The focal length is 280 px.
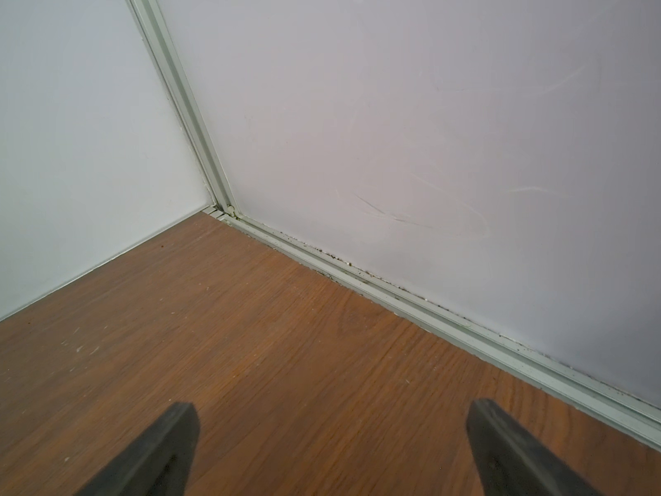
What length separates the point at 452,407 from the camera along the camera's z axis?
0.696ft

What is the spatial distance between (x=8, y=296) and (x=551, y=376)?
0.654 meters

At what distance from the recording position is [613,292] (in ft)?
0.674

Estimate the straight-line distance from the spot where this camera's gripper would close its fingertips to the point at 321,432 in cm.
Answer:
13.8

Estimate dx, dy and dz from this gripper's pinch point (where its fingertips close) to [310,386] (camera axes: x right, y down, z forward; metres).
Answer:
(-0.013, 0.060, 0.141)

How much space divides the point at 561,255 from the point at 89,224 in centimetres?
58.5

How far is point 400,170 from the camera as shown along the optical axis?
26.7 centimetres

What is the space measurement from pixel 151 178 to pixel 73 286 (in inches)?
7.66

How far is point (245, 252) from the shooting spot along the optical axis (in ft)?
1.339

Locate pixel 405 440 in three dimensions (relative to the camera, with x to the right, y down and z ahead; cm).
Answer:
(5.2, 12.5, 19.8)

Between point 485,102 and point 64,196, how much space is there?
529mm

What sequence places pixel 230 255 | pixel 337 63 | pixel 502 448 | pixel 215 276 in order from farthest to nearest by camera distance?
pixel 230 255, pixel 215 276, pixel 337 63, pixel 502 448

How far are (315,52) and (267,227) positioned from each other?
0.276 m

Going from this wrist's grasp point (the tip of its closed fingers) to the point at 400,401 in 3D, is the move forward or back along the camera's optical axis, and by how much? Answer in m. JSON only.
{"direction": "forward", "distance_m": 0.124}

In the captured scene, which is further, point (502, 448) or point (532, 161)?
point (532, 161)

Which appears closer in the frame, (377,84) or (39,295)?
(377,84)

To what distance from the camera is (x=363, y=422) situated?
21.0 centimetres

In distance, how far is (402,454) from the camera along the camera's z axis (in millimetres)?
192

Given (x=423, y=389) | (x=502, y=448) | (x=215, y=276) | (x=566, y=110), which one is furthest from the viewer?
(x=215, y=276)

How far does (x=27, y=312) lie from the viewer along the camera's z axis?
36.3 centimetres

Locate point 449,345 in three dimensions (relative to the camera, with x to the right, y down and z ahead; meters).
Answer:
(0.104, 0.080, 0.252)

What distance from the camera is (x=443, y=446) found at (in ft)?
0.632

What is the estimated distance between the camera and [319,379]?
24.1 centimetres

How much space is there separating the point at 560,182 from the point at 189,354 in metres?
0.339

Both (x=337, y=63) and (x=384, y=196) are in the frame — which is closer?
(x=337, y=63)

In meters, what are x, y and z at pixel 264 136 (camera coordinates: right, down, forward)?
(-0.091, -0.143, 0.376)

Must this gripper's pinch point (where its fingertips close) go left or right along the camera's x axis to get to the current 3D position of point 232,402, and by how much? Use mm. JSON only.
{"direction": "left", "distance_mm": 79}
